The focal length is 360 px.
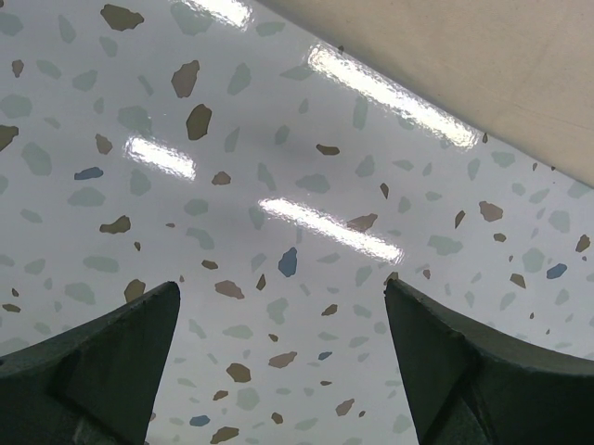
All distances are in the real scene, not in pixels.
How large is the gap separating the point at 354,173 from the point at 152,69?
0.410 feet

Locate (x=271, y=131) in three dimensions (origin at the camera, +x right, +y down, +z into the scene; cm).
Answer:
(-1.8, -5.4, 20.6)

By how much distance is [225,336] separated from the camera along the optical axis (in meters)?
0.256

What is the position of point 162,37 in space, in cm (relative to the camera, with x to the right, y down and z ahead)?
(-7.1, -9.6, 18.3)

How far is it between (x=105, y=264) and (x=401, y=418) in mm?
264

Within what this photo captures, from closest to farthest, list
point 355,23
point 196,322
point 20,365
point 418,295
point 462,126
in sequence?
point 20,365 < point 418,295 < point 355,23 < point 462,126 < point 196,322

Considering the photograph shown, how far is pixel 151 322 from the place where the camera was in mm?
118

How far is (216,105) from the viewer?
19.8 cm

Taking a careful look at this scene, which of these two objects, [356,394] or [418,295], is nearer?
[418,295]

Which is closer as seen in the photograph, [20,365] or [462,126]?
[20,365]

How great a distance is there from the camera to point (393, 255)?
0.245m

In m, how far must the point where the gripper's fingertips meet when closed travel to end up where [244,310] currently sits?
0.111

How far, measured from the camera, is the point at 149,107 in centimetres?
19.4

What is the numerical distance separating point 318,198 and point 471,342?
0.151 meters

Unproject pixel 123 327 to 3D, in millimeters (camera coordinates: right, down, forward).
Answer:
(-49, 28, 99)

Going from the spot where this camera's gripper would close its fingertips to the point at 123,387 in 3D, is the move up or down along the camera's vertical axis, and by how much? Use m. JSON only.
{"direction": "down", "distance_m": 0.020}

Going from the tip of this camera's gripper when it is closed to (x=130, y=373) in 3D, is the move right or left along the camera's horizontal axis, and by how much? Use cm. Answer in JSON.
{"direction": "left", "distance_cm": 4.1}

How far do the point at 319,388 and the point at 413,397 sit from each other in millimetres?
185

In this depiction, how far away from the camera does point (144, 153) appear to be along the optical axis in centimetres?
20.3

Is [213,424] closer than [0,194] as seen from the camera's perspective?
No

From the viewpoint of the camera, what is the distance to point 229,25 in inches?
7.24

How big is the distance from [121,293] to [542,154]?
286mm

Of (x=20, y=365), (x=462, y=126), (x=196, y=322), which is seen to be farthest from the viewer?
(x=196, y=322)

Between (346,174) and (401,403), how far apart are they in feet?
0.669

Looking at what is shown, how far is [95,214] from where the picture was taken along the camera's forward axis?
21.3 cm

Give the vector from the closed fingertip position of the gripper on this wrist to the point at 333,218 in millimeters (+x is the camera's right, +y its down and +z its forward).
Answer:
(28, -29, 82)

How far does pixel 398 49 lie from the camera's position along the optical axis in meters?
0.197
